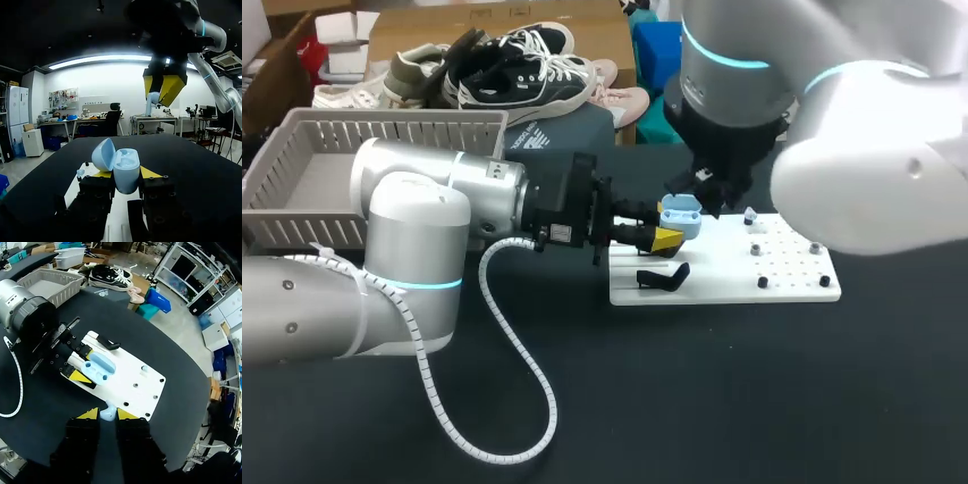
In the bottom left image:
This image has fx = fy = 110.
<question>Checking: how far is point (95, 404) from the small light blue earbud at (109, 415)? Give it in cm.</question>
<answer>19.5 cm</answer>
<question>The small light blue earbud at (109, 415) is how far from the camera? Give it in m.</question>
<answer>0.088 m</answer>
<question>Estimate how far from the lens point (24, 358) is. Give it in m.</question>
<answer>0.227 m</answer>
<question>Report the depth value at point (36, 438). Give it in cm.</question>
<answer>17.7 cm</answer>
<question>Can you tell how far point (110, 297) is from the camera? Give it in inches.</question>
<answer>22.2 in</answer>
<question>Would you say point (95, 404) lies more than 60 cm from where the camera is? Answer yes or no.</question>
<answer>no</answer>
